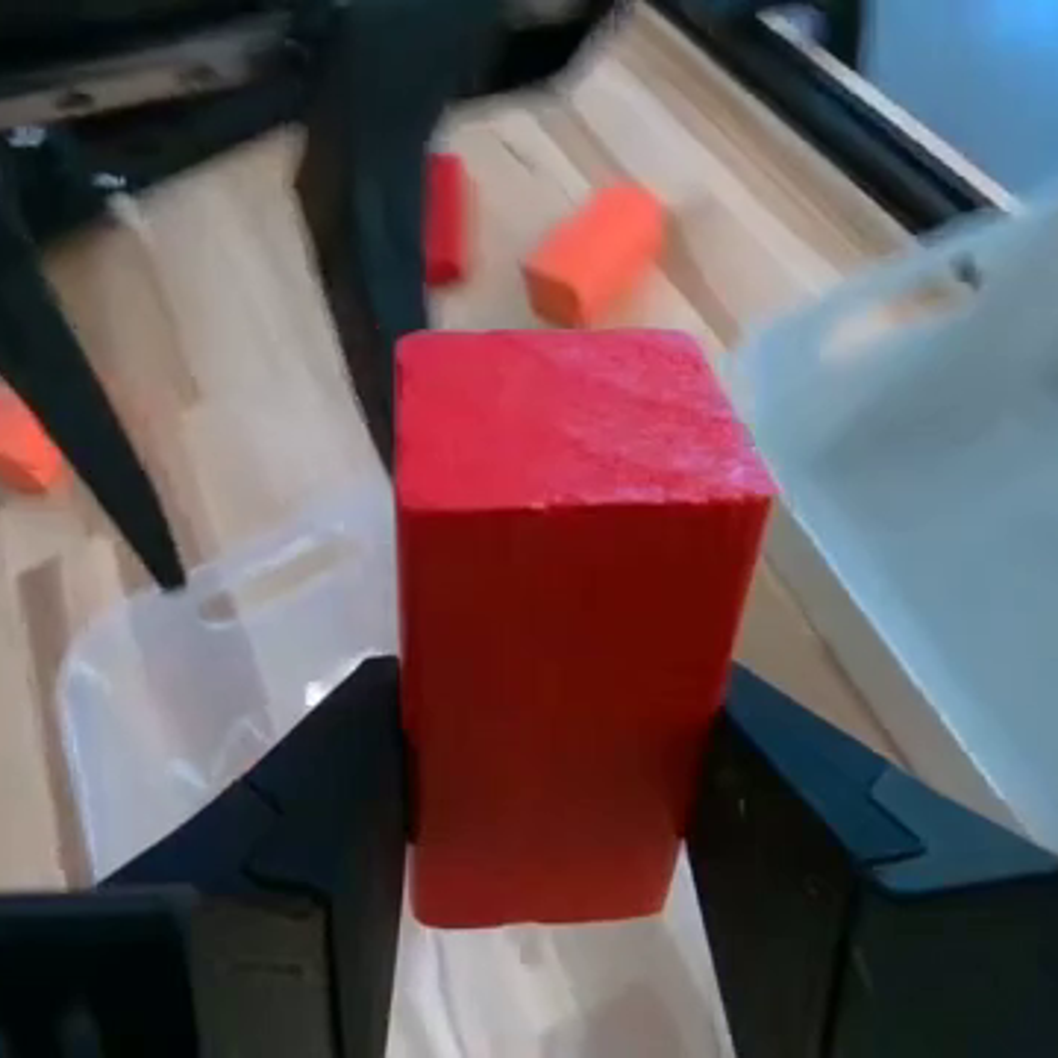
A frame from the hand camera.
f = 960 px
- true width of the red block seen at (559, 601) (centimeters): 2.9
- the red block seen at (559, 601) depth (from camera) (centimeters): 7.8
